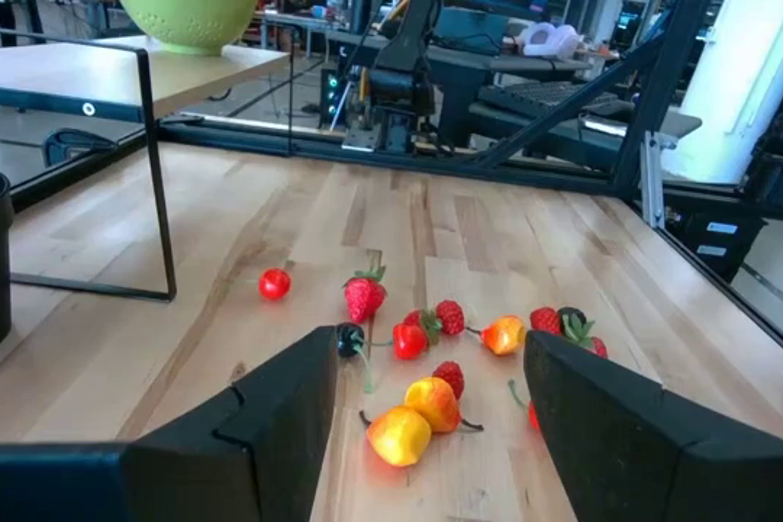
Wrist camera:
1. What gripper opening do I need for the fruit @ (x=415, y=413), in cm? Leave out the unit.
3.2
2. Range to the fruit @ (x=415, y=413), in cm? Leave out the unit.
27.0
